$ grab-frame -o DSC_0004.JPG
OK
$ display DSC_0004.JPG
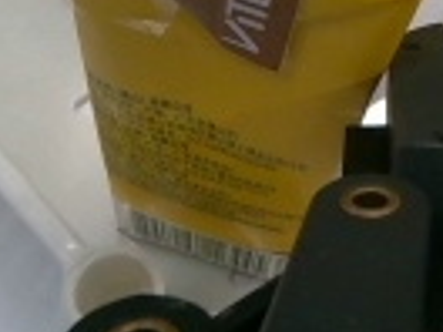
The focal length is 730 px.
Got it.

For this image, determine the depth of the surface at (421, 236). 68 mm
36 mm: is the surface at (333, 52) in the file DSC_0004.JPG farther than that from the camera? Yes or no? yes
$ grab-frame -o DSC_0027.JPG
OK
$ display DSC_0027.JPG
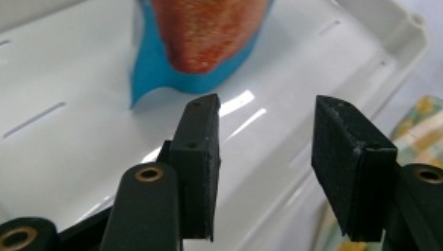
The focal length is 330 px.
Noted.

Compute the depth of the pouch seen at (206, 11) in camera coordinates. 153 mm
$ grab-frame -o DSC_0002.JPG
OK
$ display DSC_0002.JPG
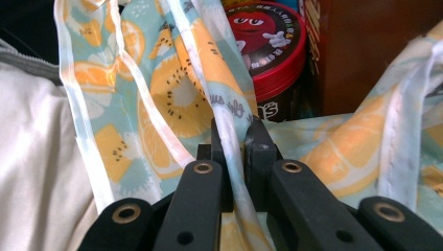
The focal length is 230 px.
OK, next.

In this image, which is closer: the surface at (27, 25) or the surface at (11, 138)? the surface at (11, 138)
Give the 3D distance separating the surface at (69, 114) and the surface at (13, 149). 55 mm
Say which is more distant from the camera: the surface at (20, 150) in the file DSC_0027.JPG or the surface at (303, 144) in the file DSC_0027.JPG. the surface at (303, 144) in the file DSC_0027.JPG
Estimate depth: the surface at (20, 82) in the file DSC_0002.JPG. 214 mm
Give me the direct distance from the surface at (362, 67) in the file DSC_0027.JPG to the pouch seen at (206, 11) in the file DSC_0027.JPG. 176 mm
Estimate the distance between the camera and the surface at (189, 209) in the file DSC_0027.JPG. 79 mm
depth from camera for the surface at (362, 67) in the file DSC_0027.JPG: 275 mm
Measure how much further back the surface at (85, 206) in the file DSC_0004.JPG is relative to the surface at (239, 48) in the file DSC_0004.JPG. 71 mm
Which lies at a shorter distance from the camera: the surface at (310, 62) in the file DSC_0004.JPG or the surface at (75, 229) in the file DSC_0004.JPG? the surface at (310, 62) in the file DSC_0004.JPG
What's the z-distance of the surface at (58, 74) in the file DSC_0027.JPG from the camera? 202 mm
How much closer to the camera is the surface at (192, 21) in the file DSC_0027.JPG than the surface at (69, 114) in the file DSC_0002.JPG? 59 mm
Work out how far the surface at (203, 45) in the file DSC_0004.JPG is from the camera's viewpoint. 105 mm
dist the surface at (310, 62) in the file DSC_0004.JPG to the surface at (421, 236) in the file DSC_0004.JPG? 29 mm
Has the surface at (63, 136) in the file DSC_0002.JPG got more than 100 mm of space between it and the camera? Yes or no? yes
